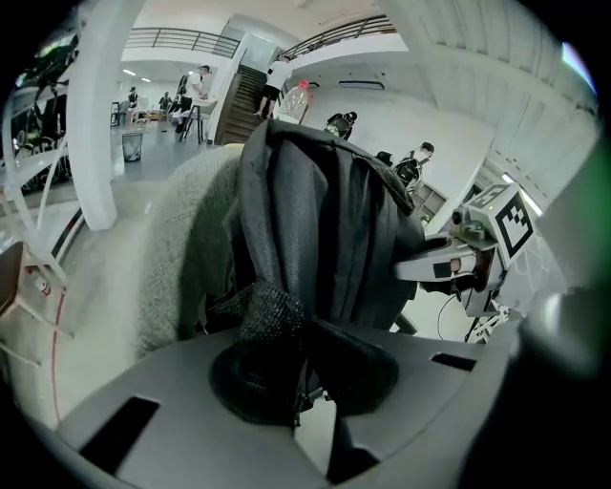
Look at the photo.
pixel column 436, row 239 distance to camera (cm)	16.2
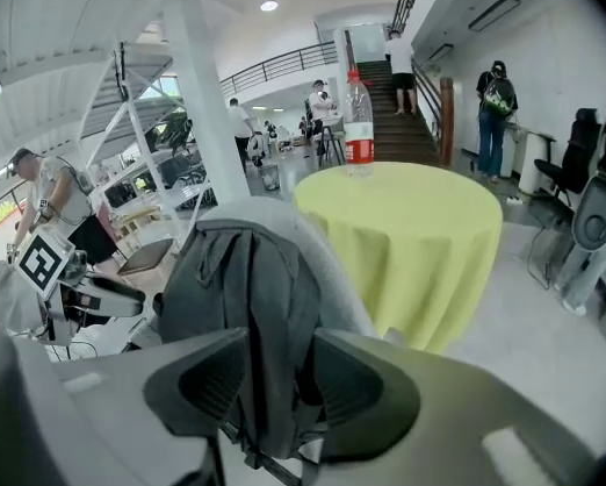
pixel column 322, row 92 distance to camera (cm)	285.5
